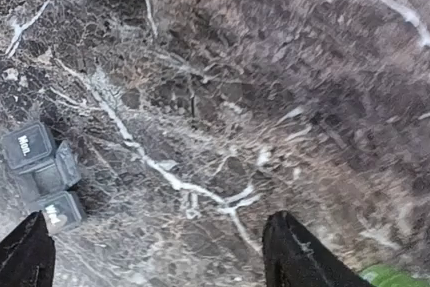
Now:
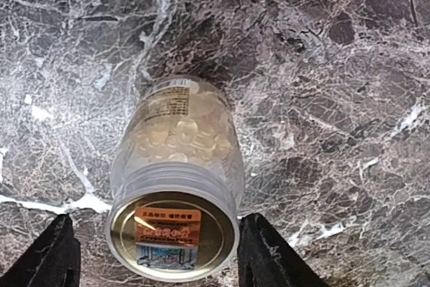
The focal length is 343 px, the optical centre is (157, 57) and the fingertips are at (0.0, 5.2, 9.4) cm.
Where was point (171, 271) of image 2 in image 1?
out of view
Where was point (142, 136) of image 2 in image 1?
out of view
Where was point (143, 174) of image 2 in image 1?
out of view
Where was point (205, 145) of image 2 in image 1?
out of view
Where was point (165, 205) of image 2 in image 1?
out of view
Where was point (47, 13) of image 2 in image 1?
[102, 280]
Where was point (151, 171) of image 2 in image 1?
out of view
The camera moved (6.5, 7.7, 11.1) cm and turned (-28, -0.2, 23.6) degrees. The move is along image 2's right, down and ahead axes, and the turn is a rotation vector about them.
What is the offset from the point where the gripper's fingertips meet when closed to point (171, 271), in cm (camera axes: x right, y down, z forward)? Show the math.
Match in image 1: out of view, so can't triangulate
Depth by eye ≈ 9.1 cm
Right of the camera ≈ 0.4 cm
Down from the camera ≈ 6.5 cm
Offset = (right, down, depth) - fingertips = (0.4, 6.5, 9.1) - (0.0, 5.2, 9.4) = (0.4, 1.3, -0.3) cm
If I closed now, would that point be between the fingertips? maybe
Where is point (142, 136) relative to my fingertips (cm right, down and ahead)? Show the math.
Match in image 1: out of view, so can't triangulate
Depth by eye ≈ 12.0 cm
Right of the camera = (x - centre x) * depth / focal length = (142 - 157) * 12.0 / 343 = -0.5 cm
Down from the camera = (y - centre y) * depth / focal length = (136 - 57) * 12.0 / 343 = 2.8 cm
Offset = (right, down, depth) - fingertips = (-0.5, 2.8, 12.0) - (0.0, 5.2, 9.4) = (-0.5, -2.4, 2.6) cm
If I closed now, would that point be between the fingertips? no
